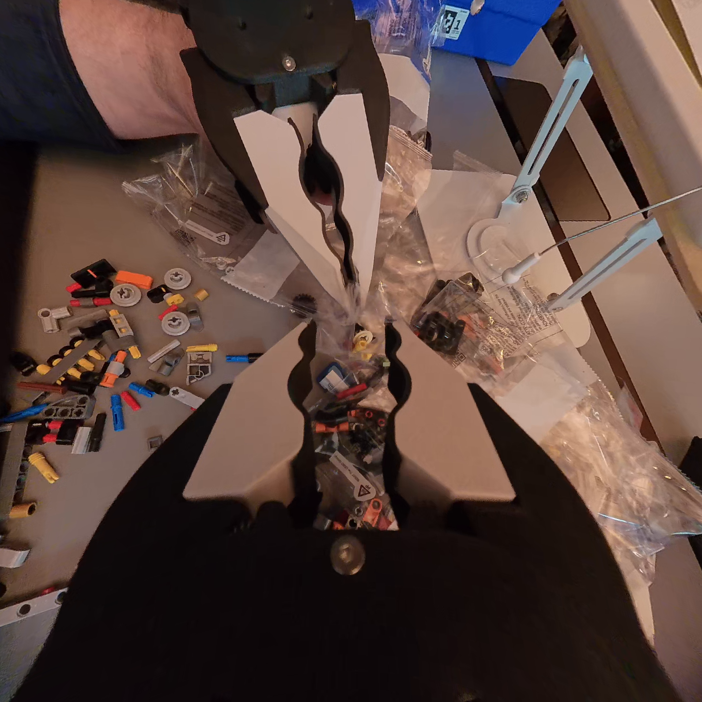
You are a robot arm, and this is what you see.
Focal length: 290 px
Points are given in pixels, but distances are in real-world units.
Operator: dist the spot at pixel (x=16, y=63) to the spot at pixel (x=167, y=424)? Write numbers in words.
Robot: Two hundred forty-four millimetres
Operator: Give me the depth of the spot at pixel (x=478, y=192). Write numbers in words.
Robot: Three hundred forty-three millimetres
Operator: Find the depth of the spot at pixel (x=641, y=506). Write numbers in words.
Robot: One hundred ninety-five millimetres
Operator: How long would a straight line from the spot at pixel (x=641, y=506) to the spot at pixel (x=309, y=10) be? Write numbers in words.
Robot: Three hundred thirty-seven millimetres
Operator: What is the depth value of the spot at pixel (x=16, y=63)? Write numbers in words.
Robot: One hundred eighty-three millimetres
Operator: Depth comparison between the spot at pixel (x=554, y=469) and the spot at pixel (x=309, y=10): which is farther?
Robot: The spot at pixel (x=309, y=10)
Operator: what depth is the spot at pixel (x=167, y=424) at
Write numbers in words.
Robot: Two hundred four millimetres
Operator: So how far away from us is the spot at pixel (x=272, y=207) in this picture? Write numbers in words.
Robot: One hundred thirty-nine millimetres
